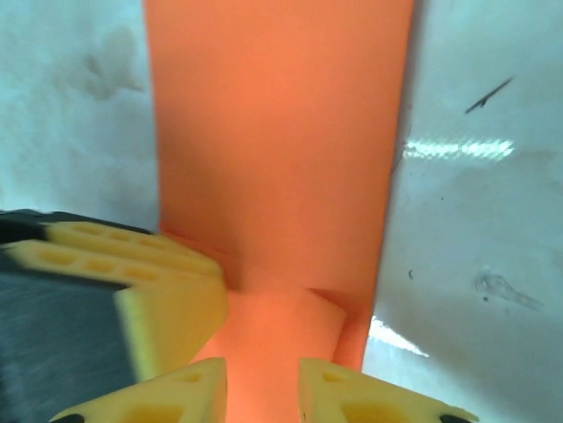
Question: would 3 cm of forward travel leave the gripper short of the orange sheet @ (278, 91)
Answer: yes

